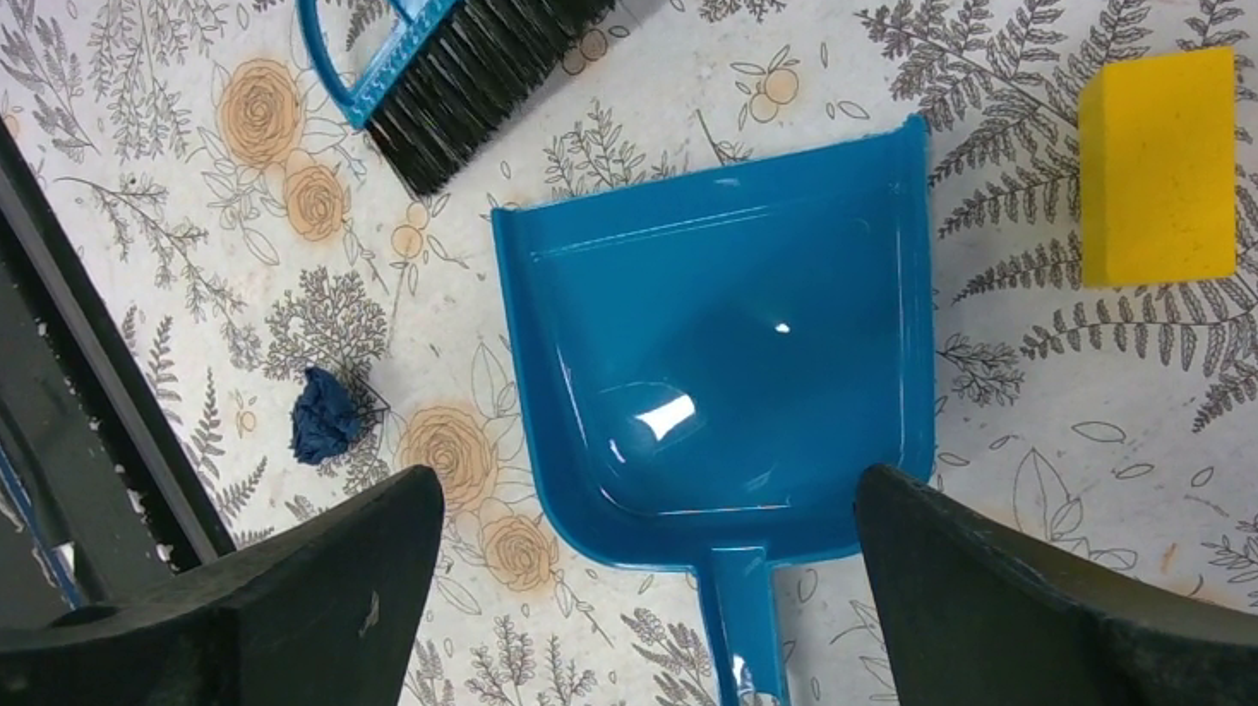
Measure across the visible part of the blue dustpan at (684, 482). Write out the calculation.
Actual size ≈ 11.2 cm
Edge pixels: (544, 505), (933, 442)
Size in the image = √((933 - 544)² + (505 - 442)²) = 394 px
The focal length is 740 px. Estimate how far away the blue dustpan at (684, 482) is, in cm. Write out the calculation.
Depth = focal length · actual size / size in the image = 740 · 11.2 / 394 = 21.0 cm
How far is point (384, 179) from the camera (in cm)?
25.9
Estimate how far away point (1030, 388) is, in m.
0.200
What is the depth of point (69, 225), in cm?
31.2
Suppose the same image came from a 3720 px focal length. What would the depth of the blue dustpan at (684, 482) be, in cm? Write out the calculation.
Depth = focal length · actual size / size in the image = 3720 · 11.2 / 394 = 105.7 cm
